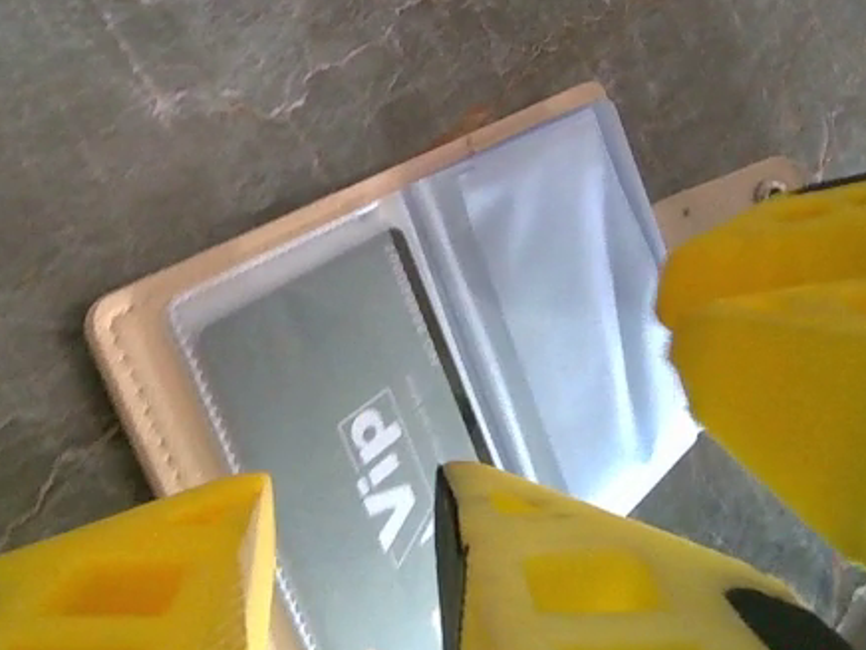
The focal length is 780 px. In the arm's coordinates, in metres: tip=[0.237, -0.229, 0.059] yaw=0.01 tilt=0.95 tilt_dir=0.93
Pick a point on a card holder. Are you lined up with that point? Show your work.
Card holder: pixel (124, 364)
Going straight down, the gripper lands at: (170, 482)
Gap right in the picture ≈ -0.011 m
Gap up in the picture ≈ 0.019 m
Picture right, in the arm's axes = (cos(yaw), sin(yaw)) = (cos(0.01), sin(0.01)) = (1.000, 0.010)
Picture up, in the arm's axes = (-sin(yaw), cos(yaw)) = (-0.010, 1.000)
Move = gap right * picture right + gap up * picture up = -0.011 * (1.000, 0.010) + 0.019 * (-0.010, 1.000) = (-0.011, 0.019) m
Target = tip + move = (0.237, -0.229) + (-0.011, 0.019) = (0.226, -0.210) m
Length of the move = sqrt((-0.011)^2 + 0.019^2) = 0.022 m
Lined up (within 0.02 m)? 0.022 >= 0.02, so no
